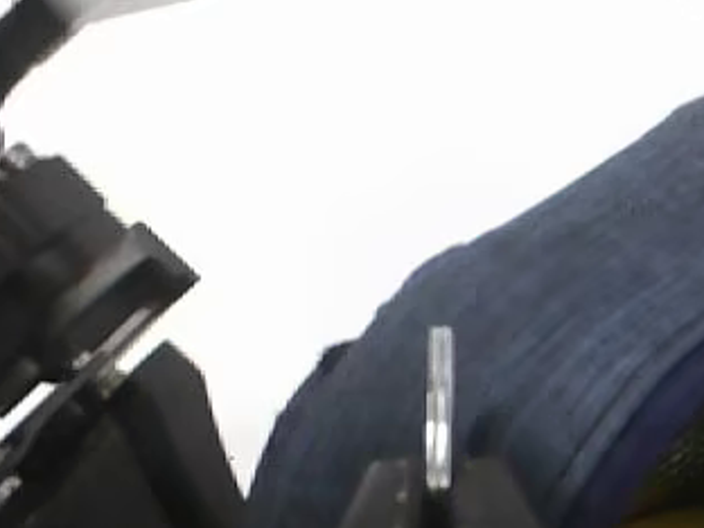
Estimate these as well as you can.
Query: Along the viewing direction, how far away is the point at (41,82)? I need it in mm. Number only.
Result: 633
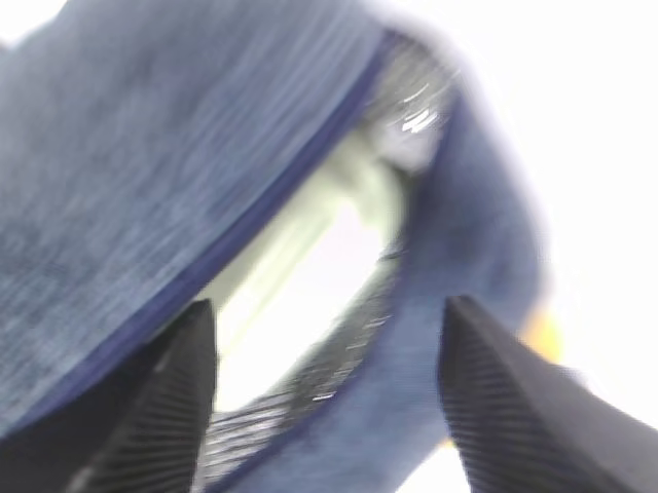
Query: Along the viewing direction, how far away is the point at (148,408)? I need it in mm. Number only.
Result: 79
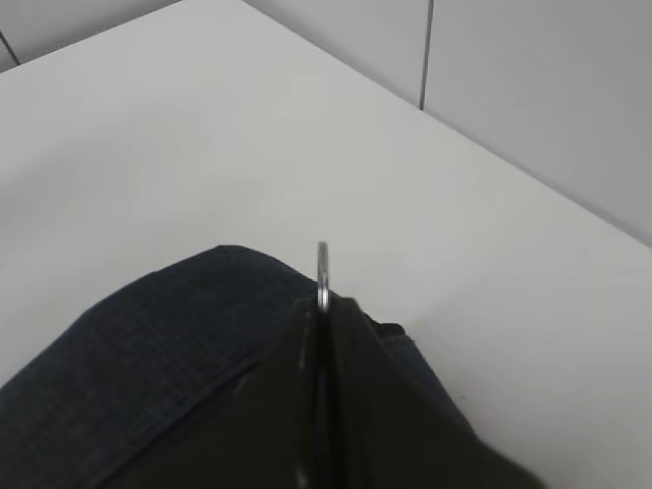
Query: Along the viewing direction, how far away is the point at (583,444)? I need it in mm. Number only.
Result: 292
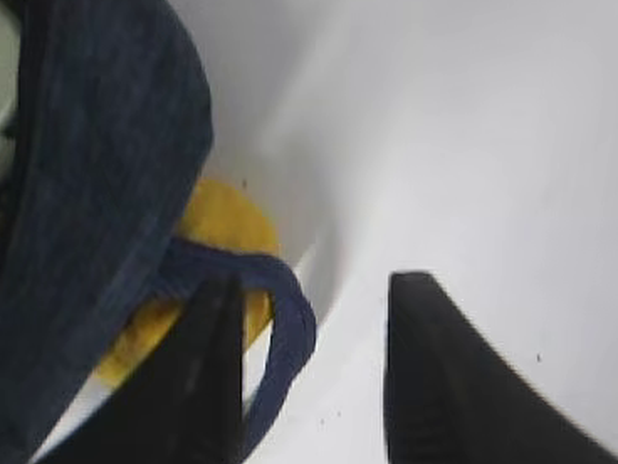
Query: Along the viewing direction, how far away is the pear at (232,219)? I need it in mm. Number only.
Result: 282
